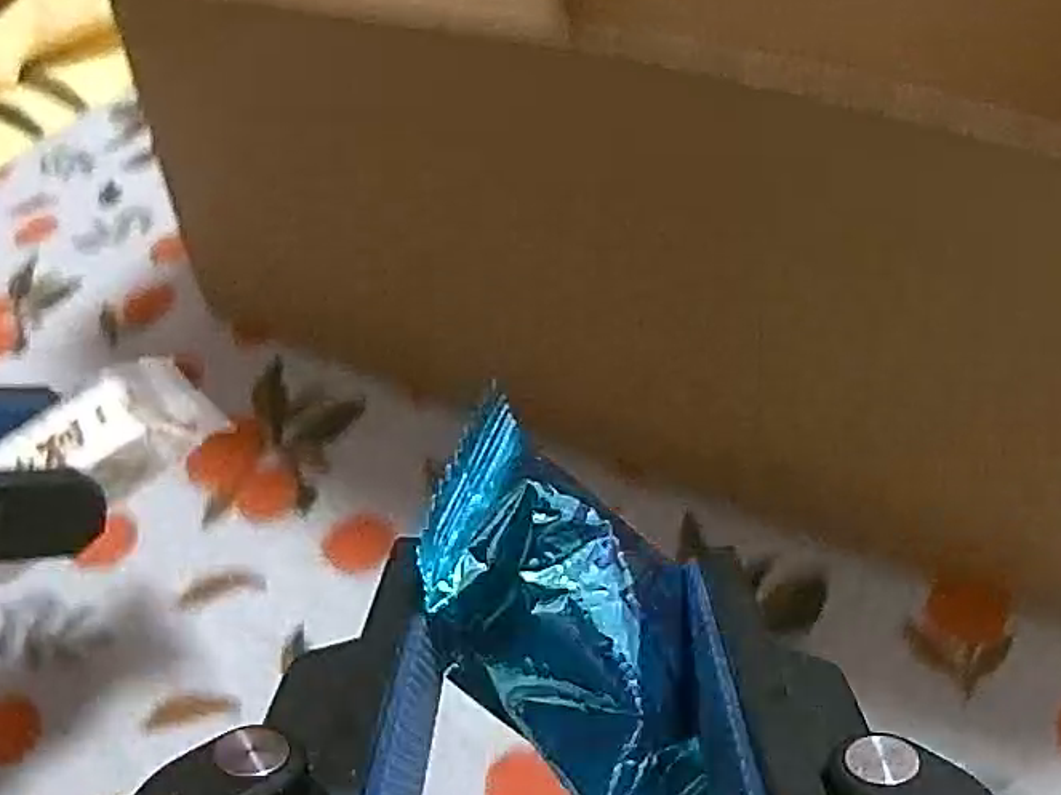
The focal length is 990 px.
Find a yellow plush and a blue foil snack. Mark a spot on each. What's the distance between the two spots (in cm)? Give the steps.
Yellow plush: at (47, 58), depth ≈ 64.8 cm
Blue foil snack: at (554, 613), depth ≈ 10.4 cm
Difference in the image plane ≈ 44.3 cm
Depth difference = 64.8 - 10.4 = 54.4 cm
Straight-line distance = √(difference in the image plane² + depth difference²) = √(44.3² + 54.4²) = 70.2 cm
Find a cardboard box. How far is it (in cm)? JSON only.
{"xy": [927, 202], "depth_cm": 16.0}
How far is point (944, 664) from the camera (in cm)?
20.3
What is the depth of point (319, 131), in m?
0.230
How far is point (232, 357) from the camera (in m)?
0.301
